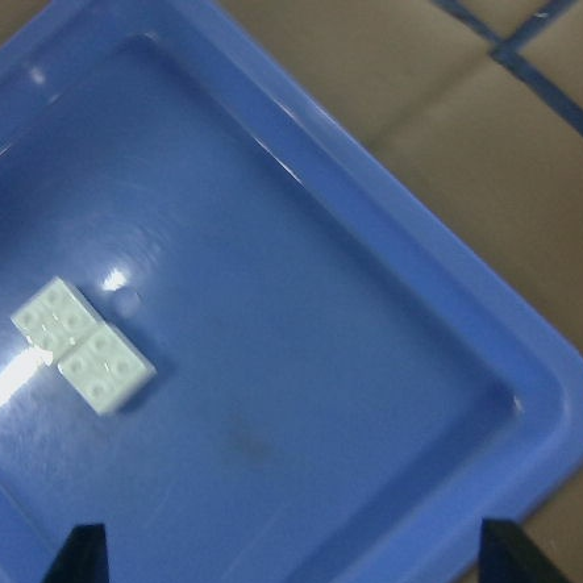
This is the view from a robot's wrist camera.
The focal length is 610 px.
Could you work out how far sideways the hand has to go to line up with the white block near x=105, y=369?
I'd say 0.078 metres left.
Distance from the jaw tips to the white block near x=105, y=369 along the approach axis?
It's 0.133 metres.
